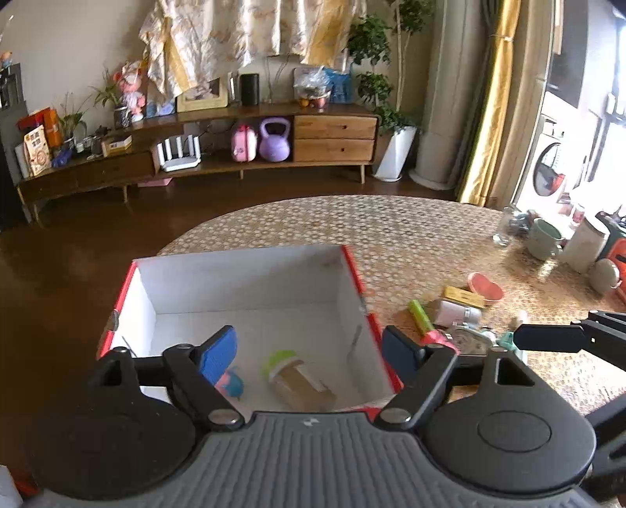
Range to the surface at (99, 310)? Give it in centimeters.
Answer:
~101.5 cm
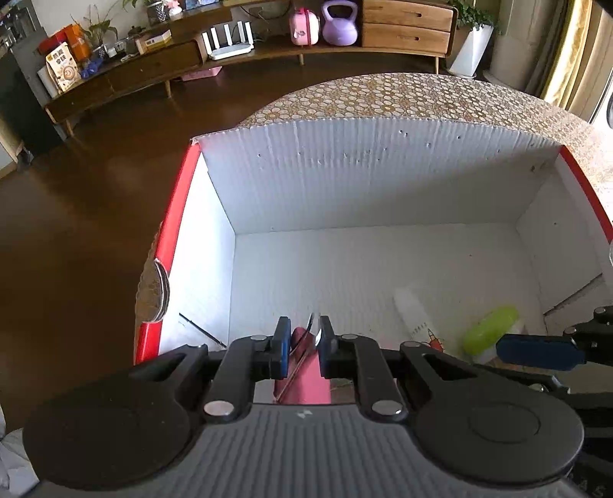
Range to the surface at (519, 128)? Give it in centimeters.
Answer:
~32.1 cm
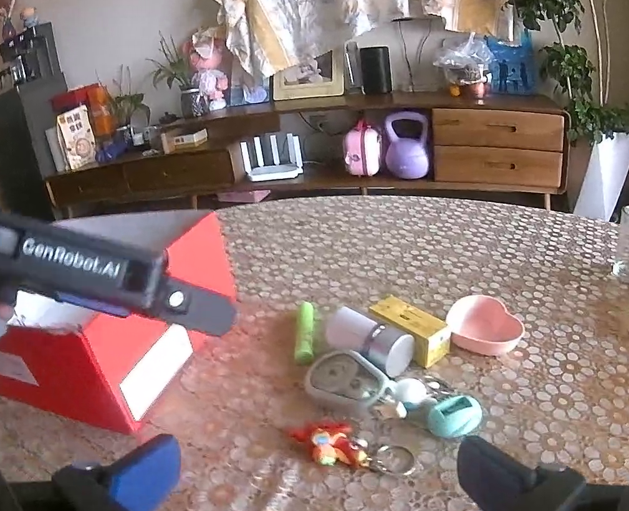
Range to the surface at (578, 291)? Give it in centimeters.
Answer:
~44.8 cm
